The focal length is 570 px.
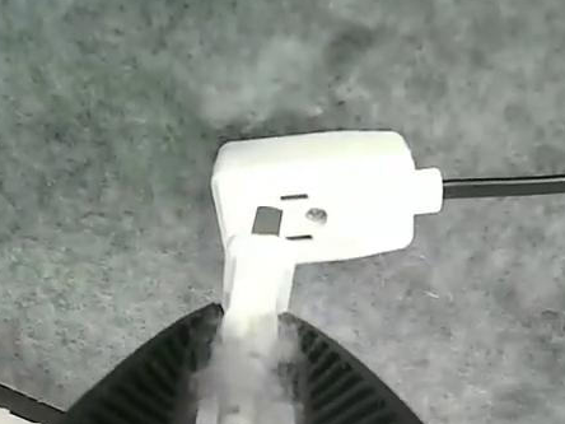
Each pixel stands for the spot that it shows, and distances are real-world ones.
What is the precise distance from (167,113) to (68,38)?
0.029 meters

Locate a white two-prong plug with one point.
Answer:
(253, 282)

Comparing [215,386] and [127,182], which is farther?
[127,182]

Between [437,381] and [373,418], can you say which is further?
[437,381]

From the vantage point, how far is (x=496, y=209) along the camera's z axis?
15.6 cm

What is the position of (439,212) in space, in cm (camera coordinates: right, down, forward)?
(4.4, 0.0, 15.9)

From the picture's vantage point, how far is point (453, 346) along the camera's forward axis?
0.185 meters

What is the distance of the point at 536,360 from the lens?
18.3 centimetres

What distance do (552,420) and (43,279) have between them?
18.1 centimetres

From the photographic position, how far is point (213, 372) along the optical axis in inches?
4.33

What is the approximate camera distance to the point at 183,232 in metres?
0.175

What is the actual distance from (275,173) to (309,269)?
0.049 m

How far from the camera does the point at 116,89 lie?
0.497 ft

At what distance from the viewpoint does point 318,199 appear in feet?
0.457

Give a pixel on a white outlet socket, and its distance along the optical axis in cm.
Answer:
(320, 195), 13.9 cm

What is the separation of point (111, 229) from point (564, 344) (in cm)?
14.6

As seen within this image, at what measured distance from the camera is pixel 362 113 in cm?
14.6

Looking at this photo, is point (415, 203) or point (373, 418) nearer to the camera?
point (373, 418)

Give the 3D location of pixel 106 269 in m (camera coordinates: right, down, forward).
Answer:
(-0.057, 0.019, 0.186)
